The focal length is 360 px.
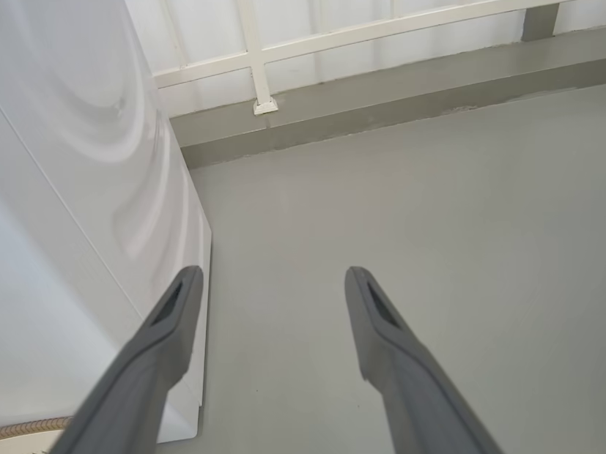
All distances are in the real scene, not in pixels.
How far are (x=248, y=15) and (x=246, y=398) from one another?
0.846 meters

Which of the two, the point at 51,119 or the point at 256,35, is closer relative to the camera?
the point at 51,119

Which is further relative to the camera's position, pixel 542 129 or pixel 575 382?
pixel 542 129

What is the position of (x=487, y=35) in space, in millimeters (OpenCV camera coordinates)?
(548, -571, 1110)

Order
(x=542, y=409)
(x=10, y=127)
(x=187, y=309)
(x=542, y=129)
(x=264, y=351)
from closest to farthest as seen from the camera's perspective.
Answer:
(x=187, y=309) → (x=10, y=127) → (x=542, y=409) → (x=264, y=351) → (x=542, y=129)

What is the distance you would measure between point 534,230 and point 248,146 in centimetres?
66.2

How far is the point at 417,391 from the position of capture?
0.070m

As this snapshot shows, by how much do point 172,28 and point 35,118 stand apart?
0.759 m

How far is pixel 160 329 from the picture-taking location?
77 millimetres

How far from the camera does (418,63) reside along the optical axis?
43.75 inches

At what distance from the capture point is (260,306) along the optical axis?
23.87 inches

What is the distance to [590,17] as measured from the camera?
108.0cm

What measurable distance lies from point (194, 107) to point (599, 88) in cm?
106.6

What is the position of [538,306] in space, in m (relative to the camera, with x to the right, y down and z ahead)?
(0.328, 0.111, 0.541)

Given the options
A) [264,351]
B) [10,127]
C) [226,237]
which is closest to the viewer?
[10,127]

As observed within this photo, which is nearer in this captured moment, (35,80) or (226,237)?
(35,80)

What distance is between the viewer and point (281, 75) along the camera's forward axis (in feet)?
3.534

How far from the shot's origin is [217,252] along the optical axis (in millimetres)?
717

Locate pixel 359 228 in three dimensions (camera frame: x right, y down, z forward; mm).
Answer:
(108, 3, 713)

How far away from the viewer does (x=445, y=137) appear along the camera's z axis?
90.4 centimetres

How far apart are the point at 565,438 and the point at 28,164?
0.577m

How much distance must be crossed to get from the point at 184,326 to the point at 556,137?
38.26 inches

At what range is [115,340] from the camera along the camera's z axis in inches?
11.80
